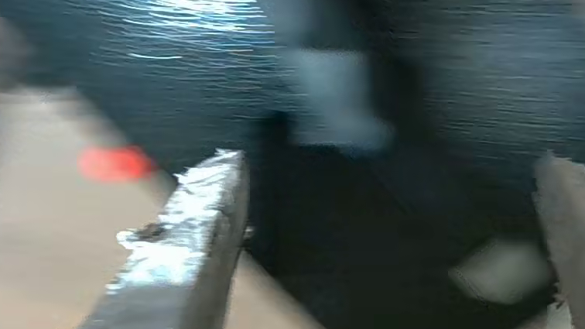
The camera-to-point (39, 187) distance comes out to 36.0 cm.
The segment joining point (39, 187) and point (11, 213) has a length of 2.9 cm.
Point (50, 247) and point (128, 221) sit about 6.1 cm from each other.
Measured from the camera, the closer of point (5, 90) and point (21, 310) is point (5, 90).
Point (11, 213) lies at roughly 36.7 cm from the camera.
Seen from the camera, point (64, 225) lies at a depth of 37.0 cm.
